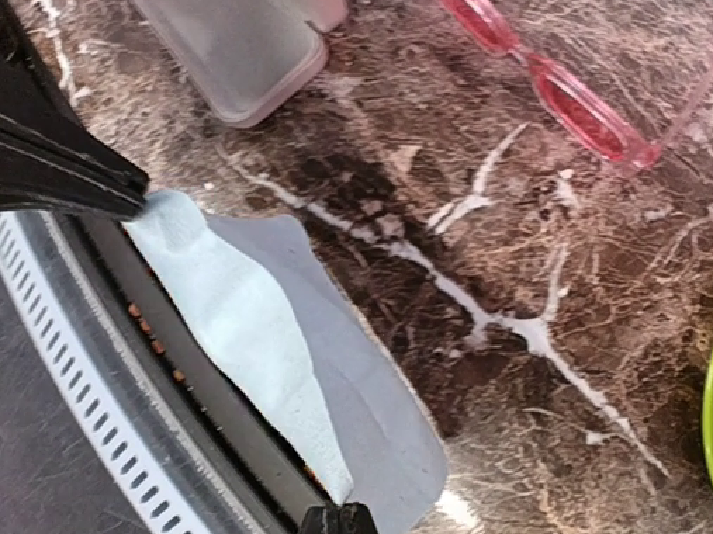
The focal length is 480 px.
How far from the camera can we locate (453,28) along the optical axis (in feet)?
0.754

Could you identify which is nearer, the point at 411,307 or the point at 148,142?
the point at 411,307

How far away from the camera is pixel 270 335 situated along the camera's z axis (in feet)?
0.374

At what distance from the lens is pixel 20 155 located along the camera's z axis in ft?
0.292

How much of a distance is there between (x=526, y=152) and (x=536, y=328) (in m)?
0.082

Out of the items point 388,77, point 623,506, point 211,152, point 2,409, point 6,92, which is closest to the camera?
point 6,92

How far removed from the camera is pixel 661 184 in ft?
0.649

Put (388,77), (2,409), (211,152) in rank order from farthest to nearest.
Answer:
1. (2,409)
2. (211,152)
3. (388,77)

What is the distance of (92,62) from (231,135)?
14.8 cm

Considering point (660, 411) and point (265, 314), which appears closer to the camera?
point (265, 314)

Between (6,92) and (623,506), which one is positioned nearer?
(6,92)

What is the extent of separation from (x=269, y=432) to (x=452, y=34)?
22.8 centimetres

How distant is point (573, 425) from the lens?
0.199 metres

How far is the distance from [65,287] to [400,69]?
243 mm

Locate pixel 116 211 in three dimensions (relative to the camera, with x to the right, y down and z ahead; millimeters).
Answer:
(-61, -14, 112)

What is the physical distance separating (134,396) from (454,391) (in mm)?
180

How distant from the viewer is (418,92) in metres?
0.231

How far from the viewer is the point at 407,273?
0.225 metres

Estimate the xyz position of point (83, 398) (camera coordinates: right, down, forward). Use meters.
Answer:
(-0.172, 0.082, 0.262)

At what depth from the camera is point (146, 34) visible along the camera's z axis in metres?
0.282

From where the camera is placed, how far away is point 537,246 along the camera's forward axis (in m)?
0.211

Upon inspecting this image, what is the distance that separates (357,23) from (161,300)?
0.190m

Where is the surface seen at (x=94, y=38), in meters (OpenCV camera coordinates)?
(-0.193, -0.172, 0.296)
